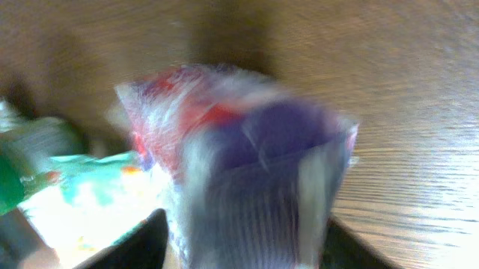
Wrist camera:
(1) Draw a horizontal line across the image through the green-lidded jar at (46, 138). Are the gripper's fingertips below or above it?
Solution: below
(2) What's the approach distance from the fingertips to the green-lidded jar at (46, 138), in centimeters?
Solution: 13.1 cm
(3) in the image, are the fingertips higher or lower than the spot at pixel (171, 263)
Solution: higher
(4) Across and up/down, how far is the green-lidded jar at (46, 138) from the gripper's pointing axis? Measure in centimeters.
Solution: 18.1 cm left; 2.7 cm down
